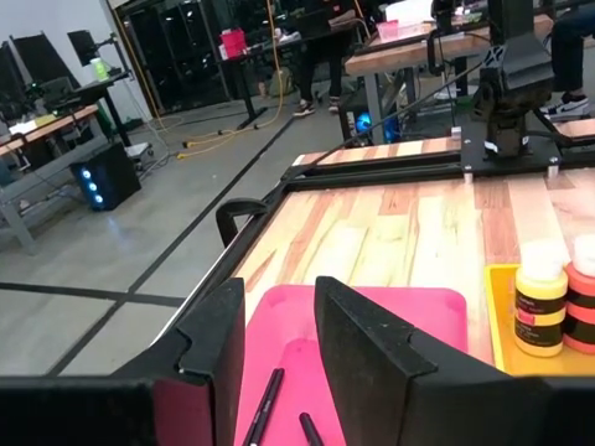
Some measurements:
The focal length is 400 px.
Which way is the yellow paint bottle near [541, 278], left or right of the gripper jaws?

right

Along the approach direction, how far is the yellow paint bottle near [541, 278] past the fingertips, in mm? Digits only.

177

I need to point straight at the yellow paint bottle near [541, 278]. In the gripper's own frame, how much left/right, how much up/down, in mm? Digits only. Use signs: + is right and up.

214, -86

